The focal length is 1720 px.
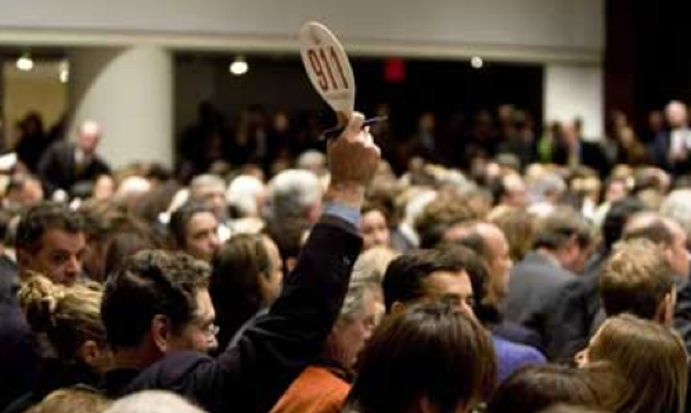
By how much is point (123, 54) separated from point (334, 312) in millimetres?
14833

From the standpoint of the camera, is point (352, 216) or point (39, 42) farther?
point (39, 42)

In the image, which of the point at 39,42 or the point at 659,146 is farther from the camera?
the point at 659,146

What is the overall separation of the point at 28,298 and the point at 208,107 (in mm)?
17814

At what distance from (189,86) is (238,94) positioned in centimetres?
93

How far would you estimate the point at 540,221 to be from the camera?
9.15 meters

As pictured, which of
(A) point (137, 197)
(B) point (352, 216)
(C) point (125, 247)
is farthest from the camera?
(A) point (137, 197)

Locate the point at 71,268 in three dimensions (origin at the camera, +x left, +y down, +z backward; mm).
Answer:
(1095, 246, -6843)

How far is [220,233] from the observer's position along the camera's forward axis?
31.0 ft

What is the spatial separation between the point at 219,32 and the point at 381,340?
15707mm

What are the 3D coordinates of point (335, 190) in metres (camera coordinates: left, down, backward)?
(0.02, -0.04, -4.18)

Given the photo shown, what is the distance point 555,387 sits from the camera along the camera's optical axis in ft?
12.4

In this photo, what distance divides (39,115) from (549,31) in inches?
264

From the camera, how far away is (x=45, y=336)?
5.32m

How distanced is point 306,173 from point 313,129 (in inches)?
520

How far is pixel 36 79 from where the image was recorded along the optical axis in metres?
22.0

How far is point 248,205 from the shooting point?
38.1 feet

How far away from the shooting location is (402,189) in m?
12.5

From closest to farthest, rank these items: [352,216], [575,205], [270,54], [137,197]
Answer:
[352,216] → [137,197] → [575,205] → [270,54]

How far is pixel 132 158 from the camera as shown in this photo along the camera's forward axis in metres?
18.6

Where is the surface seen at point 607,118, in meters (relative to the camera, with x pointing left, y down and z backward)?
(-3.59, -1.21, -23.56)

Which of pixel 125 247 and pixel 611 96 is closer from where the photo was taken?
pixel 125 247

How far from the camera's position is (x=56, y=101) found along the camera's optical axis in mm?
22621
